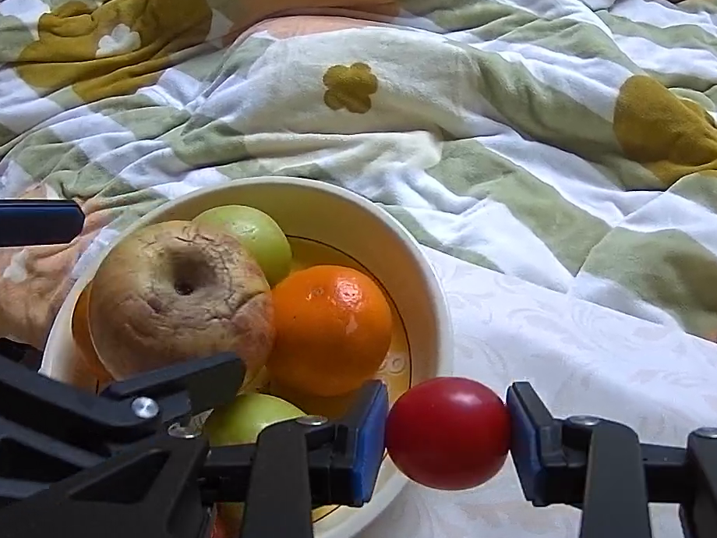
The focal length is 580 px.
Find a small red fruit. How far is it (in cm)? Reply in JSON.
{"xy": [450, 433], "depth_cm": 12.3}
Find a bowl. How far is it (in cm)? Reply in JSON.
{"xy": [429, 277], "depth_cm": 24.4}
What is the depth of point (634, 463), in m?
0.082
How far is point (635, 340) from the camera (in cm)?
27.3
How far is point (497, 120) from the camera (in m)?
0.611
